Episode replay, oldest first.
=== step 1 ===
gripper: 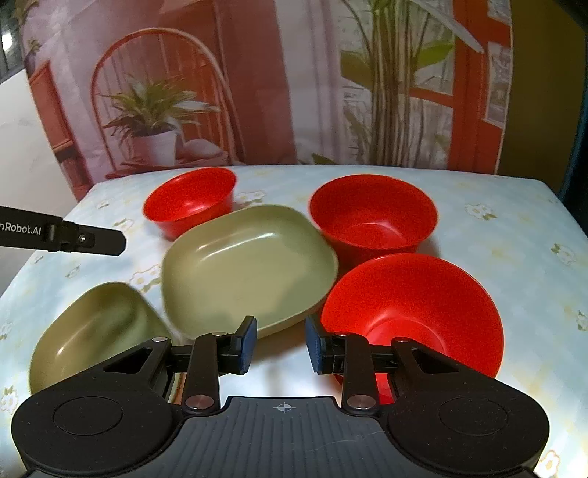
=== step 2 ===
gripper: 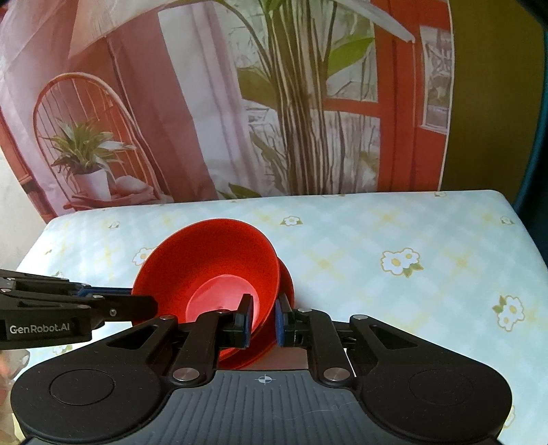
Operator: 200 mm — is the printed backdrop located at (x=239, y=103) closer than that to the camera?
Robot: no
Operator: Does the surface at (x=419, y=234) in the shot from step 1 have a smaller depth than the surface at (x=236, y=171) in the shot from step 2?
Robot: yes
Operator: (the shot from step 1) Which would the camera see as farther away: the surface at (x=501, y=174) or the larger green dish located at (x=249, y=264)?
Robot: the surface at (x=501, y=174)
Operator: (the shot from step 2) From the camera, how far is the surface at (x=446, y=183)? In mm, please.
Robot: 318 mm
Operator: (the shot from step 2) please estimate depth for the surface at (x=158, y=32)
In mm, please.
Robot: 260 mm
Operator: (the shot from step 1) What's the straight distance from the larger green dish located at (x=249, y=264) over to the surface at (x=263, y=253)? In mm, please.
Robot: 18 mm
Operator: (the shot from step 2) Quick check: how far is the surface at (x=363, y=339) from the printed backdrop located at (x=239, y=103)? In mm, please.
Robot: 353 mm
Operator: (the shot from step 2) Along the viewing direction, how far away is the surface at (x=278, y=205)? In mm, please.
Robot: 350 mm
